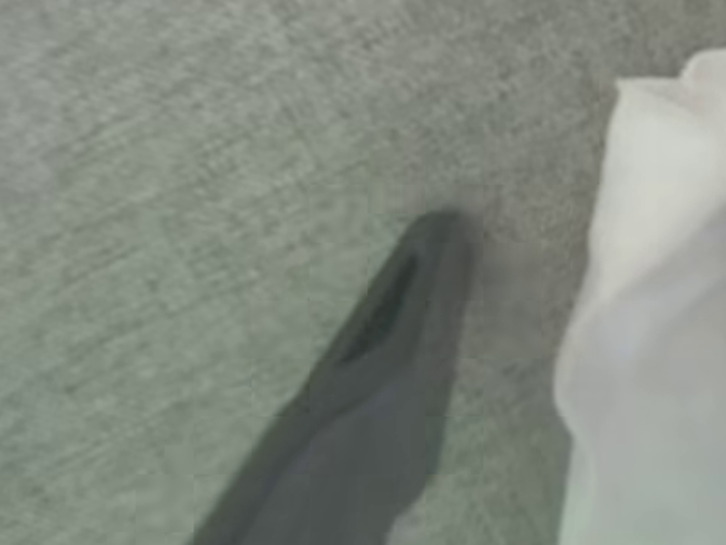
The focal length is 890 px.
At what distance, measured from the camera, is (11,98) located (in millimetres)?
106

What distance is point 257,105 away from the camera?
0.322 feet

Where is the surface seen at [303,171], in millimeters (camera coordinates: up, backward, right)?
(11, -99, -6)

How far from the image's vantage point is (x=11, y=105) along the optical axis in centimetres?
10.6

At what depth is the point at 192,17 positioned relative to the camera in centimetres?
9.8

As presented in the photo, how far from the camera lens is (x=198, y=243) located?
10.3cm

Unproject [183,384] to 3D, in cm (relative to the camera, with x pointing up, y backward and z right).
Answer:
(-1.2, -10.8, -1.8)

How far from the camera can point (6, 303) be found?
0.367 feet

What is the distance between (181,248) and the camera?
10.4cm

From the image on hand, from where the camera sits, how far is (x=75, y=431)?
0.11 metres

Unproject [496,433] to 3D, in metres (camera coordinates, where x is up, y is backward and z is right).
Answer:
(-0.017, -0.098, 0.014)

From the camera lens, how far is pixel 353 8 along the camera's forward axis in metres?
0.09
